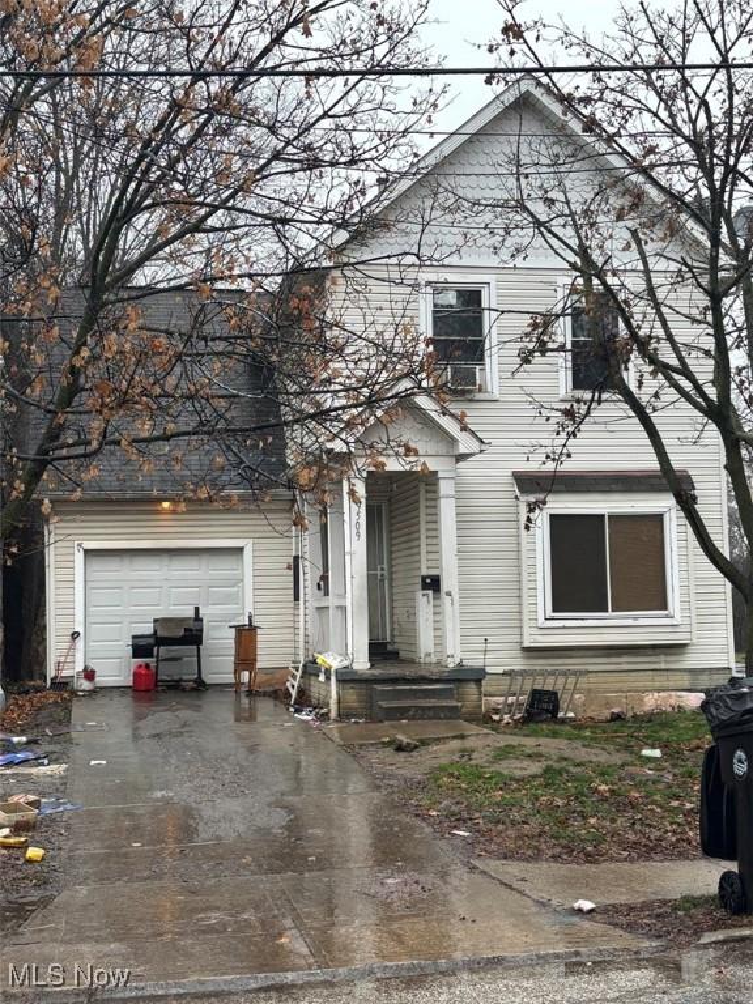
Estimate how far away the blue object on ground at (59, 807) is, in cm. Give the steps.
Edge pixels: (39, 809), (78, 806)
Actual size ~ 32.9 cm
Apparent size = sqrt((78 - 39)**2 + (809 - 806)**2) = 39 px
Focal length ~ 1110 px
Depth = focal length * actual size / apparent size = 1110 * 32.9 / 39 = 936.4 cm
